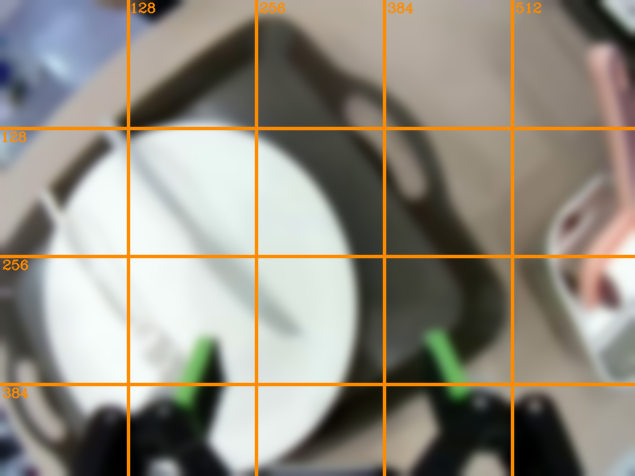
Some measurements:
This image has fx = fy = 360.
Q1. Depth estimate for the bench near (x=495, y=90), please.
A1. 24.1 centimeters

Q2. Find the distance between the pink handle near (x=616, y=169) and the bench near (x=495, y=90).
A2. 11.8 centimeters

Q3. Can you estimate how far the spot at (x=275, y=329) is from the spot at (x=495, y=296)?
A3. 14.1 centimeters

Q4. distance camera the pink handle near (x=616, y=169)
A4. 15.8 centimeters

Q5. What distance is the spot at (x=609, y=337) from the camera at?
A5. 20.3 centimeters

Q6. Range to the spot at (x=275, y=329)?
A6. 22.7 centimeters

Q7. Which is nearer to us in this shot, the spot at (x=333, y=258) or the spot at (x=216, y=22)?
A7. the spot at (x=333, y=258)

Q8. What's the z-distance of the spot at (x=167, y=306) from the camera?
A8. 24.1 centimeters

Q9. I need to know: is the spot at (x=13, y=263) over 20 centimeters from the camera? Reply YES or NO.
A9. YES

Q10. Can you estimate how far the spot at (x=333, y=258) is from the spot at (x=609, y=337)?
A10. 22.2 centimeters

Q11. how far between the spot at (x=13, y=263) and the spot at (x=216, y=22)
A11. 30.7 centimeters

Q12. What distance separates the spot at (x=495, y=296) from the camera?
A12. 20.0 centimeters

